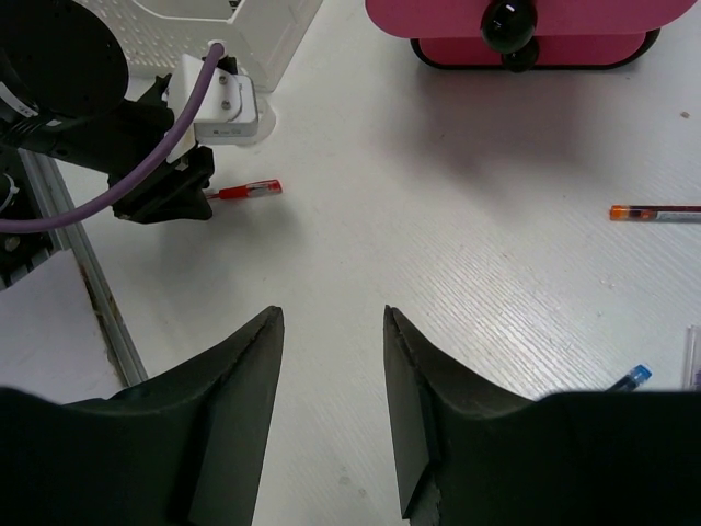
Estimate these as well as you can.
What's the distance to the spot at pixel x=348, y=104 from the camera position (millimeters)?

435 mm from the camera.

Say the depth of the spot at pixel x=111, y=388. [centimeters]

Estimated at 38.0 cm.

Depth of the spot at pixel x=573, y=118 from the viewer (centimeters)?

I'd estimate 35.9 cm.

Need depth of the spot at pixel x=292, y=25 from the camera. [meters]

Approximately 0.475 m.

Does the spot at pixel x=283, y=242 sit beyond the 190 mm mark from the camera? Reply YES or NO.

YES

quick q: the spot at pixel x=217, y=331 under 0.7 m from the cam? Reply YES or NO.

YES

